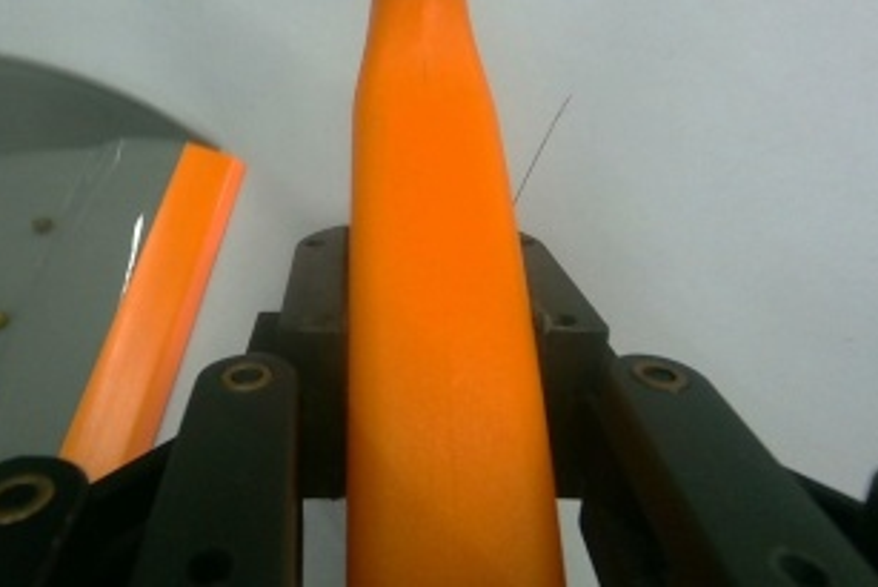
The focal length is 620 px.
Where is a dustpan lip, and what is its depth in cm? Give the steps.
Position in the image: (155, 302)
Edge pixels: (121, 302), (193, 329)
Apparent size = sqrt((193 - 121)^2 + (329 - 302)^2) = 77 px
True size ≈ 1.8 cm
Depth = focal length * true size / apparent size = 620 * 1.8 / 77 = 14.5 cm
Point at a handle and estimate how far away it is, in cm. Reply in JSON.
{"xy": [436, 316], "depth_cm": 7.7}
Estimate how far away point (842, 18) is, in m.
0.199
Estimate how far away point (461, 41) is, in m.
0.100
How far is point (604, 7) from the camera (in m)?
0.202
